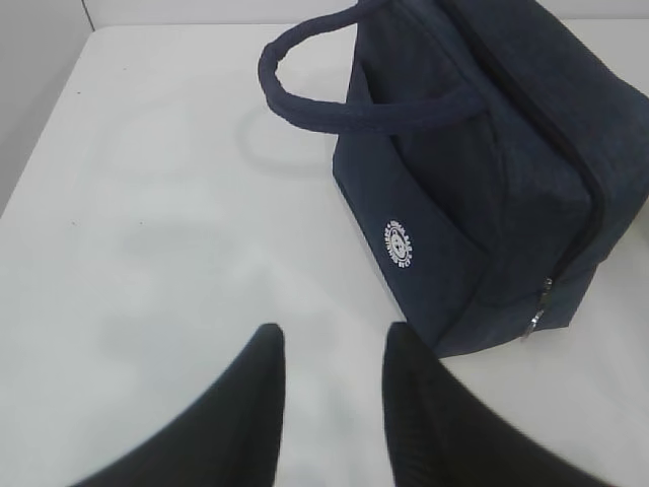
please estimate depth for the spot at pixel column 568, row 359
The spot at pixel column 568, row 359 sits about 36 centimetres away.
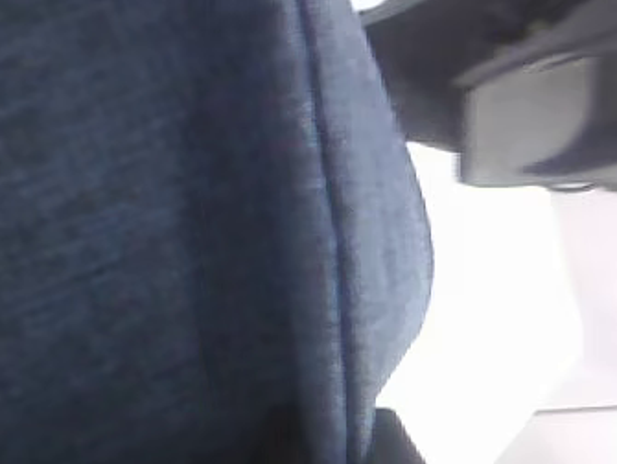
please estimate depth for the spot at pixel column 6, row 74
The spot at pixel column 6, row 74 sits about 10 centimetres away.
